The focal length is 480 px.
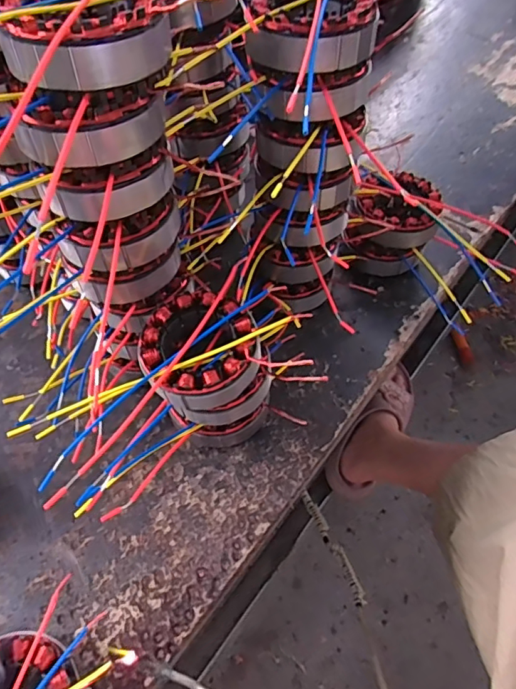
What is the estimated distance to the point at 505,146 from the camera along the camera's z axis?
0.645m

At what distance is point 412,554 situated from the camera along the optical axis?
2.886ft

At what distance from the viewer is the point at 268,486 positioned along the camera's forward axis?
400 millimetres

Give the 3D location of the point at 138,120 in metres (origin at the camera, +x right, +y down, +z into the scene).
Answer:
(-0.068, -0.128, 0.270)

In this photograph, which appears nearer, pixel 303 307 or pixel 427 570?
pixel 303 307

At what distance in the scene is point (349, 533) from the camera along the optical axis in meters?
0.898

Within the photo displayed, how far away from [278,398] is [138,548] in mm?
168

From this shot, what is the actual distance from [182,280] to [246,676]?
0.699m

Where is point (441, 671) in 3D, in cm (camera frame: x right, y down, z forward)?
(28.4, 50.8, 78.7)

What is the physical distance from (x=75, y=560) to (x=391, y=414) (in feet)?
1.762

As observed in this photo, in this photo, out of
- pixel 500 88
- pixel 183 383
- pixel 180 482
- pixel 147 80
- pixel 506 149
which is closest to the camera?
pixel 147 80

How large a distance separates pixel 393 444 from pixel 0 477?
512 mm

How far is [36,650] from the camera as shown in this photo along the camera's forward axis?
304 mm

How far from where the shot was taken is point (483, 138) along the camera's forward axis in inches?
25.95

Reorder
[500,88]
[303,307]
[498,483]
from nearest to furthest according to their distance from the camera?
[303,307] → [498,483] → [500,88]

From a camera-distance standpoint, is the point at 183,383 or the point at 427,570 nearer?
the point at 183,383

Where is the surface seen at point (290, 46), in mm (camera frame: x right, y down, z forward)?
(20, -187, 296)

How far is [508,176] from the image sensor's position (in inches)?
23.99

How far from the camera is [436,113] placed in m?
0.698

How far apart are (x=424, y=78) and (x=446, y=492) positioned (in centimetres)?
62.0

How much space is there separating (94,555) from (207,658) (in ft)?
1.288

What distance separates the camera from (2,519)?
1.264ft

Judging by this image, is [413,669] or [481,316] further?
[481,316]
